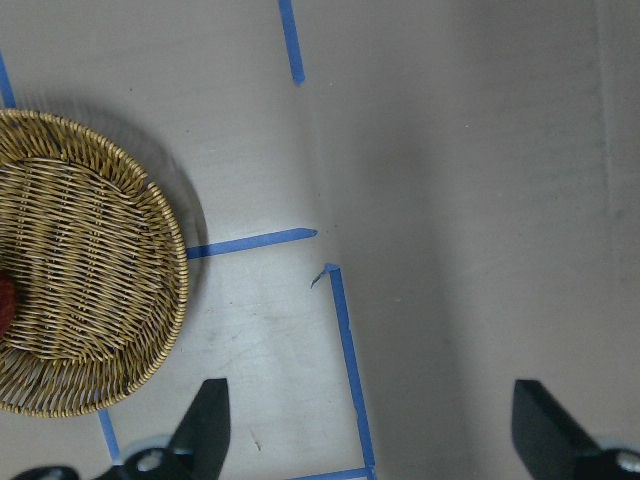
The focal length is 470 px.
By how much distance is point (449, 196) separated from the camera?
0.389m

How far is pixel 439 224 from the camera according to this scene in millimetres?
393

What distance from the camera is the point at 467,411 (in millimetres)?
427

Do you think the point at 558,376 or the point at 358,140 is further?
the point at 558,376

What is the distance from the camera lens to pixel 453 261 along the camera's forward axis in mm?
399

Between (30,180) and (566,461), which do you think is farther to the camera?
(30,180)

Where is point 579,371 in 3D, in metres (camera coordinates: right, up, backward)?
(0.225, -0.118, -0.418)

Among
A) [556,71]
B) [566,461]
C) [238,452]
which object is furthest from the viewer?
[238,452]

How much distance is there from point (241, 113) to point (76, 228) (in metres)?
0.168

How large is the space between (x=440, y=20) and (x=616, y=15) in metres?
0.136

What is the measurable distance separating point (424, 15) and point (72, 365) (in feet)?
1.368

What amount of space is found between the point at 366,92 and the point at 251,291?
19.2 centimetres

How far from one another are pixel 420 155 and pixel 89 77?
0.899 ft

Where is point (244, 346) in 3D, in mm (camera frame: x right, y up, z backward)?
(-75, -95, -416)

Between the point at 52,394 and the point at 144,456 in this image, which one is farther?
the point at 52,394

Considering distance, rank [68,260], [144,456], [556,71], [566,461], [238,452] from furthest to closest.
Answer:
[238,452] → [68,260] → [556,71] → [566,461] → [144,456]

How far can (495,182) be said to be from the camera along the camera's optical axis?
1.265 ft

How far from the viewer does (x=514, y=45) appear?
0.364 m

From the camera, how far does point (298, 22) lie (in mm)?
363

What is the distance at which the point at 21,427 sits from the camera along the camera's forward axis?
89 mm

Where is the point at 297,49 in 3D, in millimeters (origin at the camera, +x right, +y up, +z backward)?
(-24, 150, -367)

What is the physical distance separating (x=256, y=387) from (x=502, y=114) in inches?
12.41

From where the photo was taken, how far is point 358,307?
40.8 centimetres
